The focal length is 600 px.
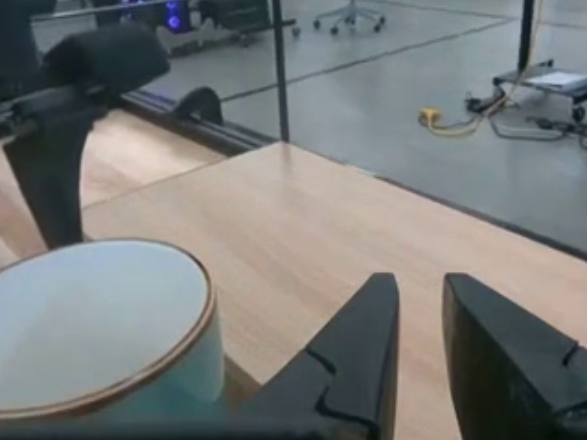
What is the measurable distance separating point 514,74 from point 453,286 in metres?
3.49

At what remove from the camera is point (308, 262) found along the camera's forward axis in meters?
0.35

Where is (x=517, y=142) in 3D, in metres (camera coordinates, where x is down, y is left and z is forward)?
(-0.359, -1.048, 2.681)

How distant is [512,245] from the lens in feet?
1.16

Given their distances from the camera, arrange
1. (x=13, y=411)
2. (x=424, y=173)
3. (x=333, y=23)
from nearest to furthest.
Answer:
1. (x=13, y=411)
2. (x=424, y=173)
3. (x=333, y=23)

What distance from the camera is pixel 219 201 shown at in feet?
1.42

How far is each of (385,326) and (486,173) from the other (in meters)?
2.50

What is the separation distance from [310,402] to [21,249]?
46.8 centimetres

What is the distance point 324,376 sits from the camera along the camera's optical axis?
0.223 ft

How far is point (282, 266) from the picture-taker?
35.3 centimetres

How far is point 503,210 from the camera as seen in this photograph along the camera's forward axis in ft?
7.12

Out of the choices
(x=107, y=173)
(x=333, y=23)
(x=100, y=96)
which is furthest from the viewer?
(x=333, y=23)

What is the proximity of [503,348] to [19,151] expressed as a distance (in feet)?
0.81

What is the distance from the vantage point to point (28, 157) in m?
0.27

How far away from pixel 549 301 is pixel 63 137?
9.74 inches

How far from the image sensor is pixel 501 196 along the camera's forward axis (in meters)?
2.26

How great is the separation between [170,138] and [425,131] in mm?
2363

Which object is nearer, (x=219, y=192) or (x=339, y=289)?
(x=339, y=289)

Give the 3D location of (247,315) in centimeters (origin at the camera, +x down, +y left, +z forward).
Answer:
(4.8, 2.2, 31.2)

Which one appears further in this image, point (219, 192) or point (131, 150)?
point (131, 150)

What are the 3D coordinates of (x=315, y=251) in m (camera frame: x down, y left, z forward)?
(0.019, -0.014, 0.367)

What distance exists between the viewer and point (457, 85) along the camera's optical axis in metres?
3.43
